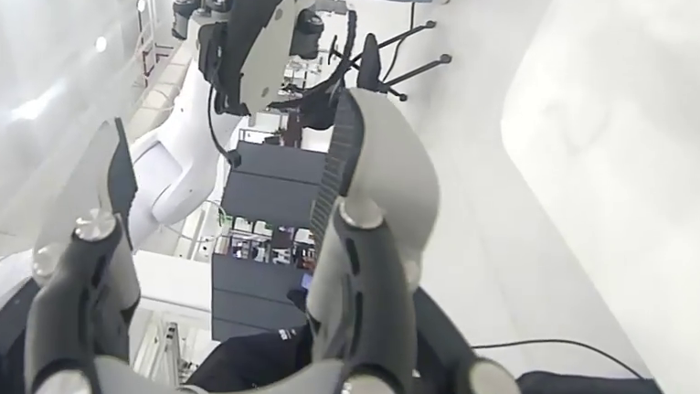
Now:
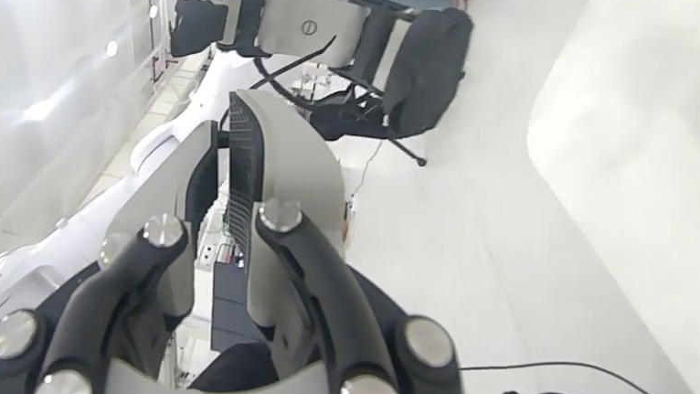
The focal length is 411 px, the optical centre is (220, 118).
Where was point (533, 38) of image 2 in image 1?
[517, 21]
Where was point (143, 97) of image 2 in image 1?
[136, 92]
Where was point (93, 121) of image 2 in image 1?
[85, 118]
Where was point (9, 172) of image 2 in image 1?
[2, 173]
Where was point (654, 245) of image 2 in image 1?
[617, 233]
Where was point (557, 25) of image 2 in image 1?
[540, 6]
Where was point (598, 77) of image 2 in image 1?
[564, 66]
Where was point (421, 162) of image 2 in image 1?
hidden
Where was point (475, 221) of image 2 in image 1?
[465, 204]
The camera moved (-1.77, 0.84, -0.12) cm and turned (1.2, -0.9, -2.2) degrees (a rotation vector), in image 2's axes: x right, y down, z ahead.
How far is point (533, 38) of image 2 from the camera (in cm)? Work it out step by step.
In image 1: (517, 21)
Lens distortion: small
Without the rotation = (517, 21) rotated by (-1.2, 0.9, 2.2) degrees = (529, 41)
Parallax in x = 529 − 533 = -4 px, too small to triangulate
Estimated depth ≈ 168.7 cm
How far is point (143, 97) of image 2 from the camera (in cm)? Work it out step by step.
In image 1: (136, 92)
Lens distortion: small
Without the rotation = (136, 92) rotated by (-1.2, 0.9, 2.2) degrees = (144, 98)
Parallax in x = 144 − 143 = 1 px, too small to triangulate
Estimated depth ≈ 727.4 cm
